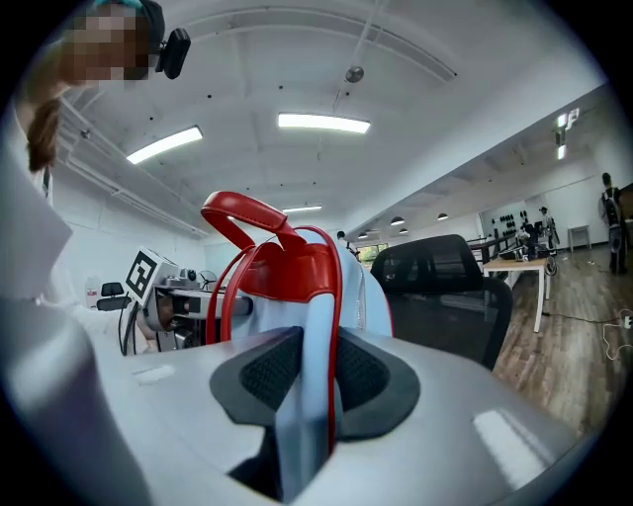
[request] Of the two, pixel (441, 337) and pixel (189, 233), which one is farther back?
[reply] Pixel (189, 233) lies farther out.
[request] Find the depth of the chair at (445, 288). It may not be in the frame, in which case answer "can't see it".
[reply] Its depth is about 0.35 metres.
